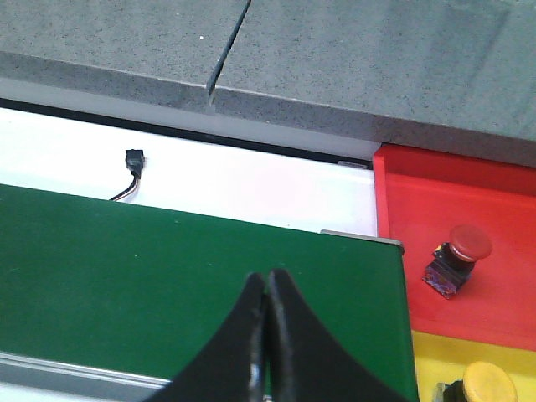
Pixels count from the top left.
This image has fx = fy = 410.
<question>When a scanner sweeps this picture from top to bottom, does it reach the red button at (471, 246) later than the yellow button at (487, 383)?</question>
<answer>No</answer>
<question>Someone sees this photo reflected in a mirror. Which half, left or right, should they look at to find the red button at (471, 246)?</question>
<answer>Left</answer>
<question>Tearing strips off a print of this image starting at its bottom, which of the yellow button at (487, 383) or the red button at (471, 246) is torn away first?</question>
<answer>The yellow button</answer>
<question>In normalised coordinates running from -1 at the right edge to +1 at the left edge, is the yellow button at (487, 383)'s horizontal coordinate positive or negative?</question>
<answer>Negative</answer>
